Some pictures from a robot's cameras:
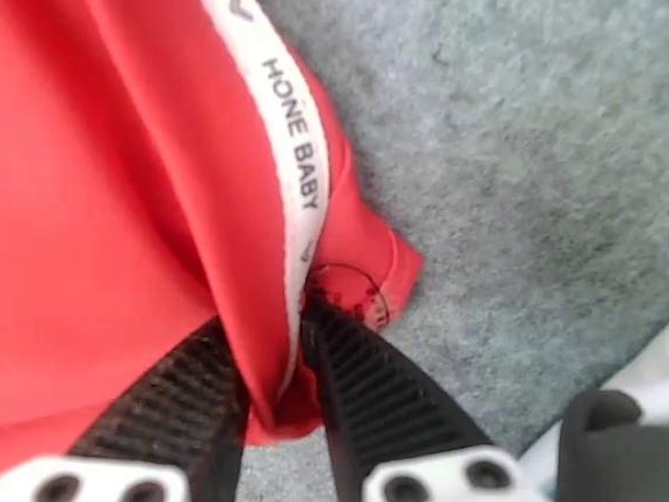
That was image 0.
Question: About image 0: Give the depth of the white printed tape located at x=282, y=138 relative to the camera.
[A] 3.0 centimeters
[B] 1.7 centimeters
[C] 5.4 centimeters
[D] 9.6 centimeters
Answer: D

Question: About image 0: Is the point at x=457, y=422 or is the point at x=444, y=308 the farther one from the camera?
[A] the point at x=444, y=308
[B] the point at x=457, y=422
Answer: A

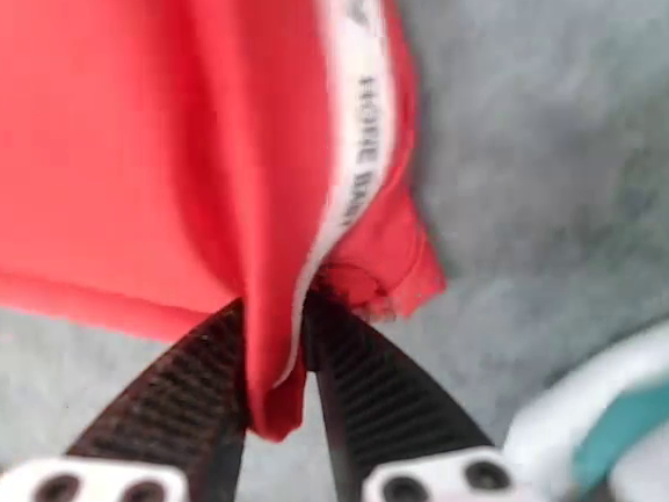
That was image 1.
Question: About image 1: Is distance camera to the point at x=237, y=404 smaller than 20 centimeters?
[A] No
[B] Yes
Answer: B

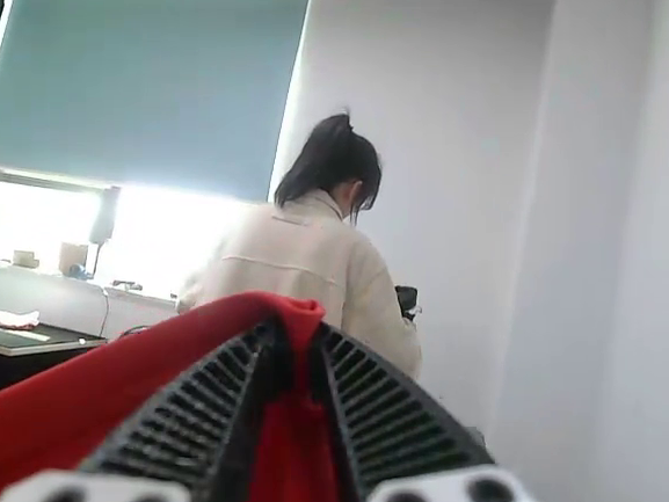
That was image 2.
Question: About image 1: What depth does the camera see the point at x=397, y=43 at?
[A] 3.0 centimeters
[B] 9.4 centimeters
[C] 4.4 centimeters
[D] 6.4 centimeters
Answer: B

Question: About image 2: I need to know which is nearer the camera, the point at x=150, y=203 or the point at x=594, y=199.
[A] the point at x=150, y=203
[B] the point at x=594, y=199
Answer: B

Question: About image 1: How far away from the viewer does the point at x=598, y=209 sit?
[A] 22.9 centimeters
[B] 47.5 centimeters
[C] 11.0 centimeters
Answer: C

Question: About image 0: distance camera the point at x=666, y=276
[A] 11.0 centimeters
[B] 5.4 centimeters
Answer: A

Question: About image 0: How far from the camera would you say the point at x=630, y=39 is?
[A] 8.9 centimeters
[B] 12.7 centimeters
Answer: A

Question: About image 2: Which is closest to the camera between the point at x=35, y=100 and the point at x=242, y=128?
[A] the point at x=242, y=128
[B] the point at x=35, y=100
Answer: A

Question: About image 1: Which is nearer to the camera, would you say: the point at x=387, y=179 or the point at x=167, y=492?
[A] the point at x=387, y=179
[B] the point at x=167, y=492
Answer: B

